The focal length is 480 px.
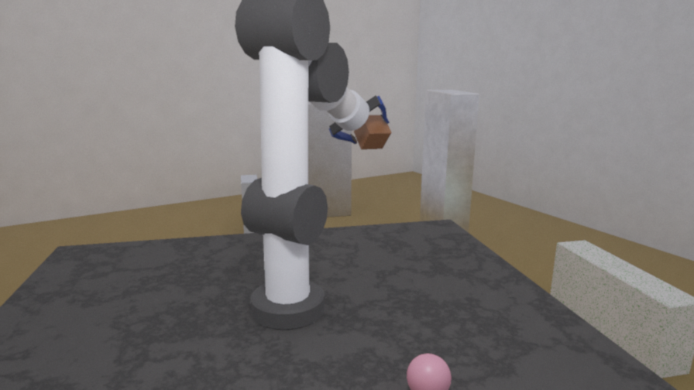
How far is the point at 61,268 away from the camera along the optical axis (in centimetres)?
100.6

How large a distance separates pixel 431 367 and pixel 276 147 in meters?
0.380

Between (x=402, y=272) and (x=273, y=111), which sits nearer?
(x=273, y=111)

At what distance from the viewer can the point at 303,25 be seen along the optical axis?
0.674 metres

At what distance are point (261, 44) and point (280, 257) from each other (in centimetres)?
32.8

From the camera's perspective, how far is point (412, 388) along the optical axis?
609 millimetres

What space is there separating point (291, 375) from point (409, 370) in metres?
0.168

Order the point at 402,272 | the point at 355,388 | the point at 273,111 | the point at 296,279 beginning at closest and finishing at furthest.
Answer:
the point at 355,388 → the point at 273,111 → the point at 296,279 → the point at 402,272

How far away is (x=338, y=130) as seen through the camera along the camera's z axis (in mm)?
948

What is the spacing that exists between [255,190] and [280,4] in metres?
0.283

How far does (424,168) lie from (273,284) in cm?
220.7

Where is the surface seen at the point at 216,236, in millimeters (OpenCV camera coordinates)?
(-324, 103, 1191)

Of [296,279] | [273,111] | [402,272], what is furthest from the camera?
[402,272]

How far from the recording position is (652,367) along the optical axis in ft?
5.470

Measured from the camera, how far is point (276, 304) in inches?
31.15

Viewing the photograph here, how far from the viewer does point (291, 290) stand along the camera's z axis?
0.788 m

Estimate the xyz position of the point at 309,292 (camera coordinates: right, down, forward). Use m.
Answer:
(-0.065, 0.169, 0.834)

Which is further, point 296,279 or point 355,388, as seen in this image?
point 296,279

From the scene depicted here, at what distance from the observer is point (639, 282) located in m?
1.757

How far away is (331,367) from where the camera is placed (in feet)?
2.255

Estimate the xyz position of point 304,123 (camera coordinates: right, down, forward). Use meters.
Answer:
(-0.065, -0.110, 0.738)

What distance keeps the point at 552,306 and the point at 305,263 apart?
45.2 cm

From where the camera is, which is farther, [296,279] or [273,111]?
[296,279]
